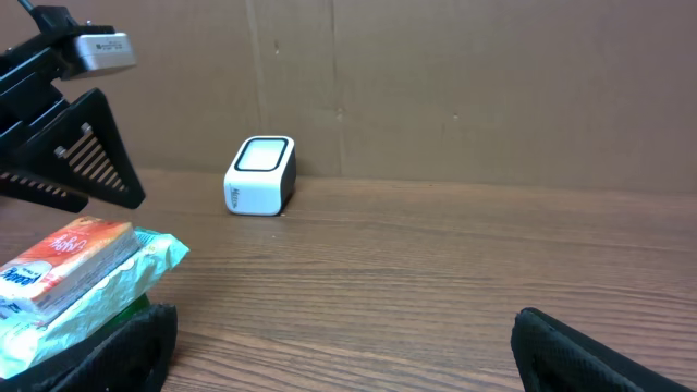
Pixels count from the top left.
Query: Forward gap along the gripper's pointing direction between gripper tips and the packet? Reply in plain English.
Result: 0.107 m more.
Query: Ignoring left-right and up-down, how far ahead of the fingers along the gripper's pointing direction is the scanner? Reply in plain English.
Result: Around 0.402 m to go.
Query: Left or right of the claw is the packet? Reply in plain English.
Result: Left!
